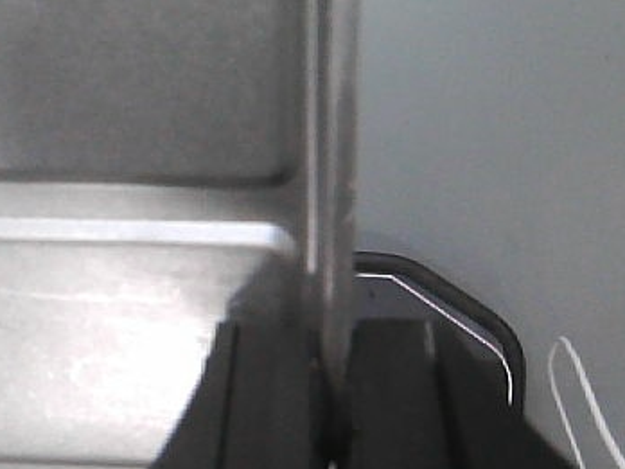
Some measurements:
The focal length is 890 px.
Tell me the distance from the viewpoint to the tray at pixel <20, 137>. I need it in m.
0.131 metres.

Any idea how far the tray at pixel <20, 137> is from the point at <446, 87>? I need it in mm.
925 millimetres.

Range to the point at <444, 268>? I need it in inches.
41.6 inches.

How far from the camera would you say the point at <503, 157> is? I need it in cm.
101.8 centimetres.

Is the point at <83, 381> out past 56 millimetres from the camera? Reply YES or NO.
YES.

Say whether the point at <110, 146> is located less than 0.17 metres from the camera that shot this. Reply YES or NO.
YES.

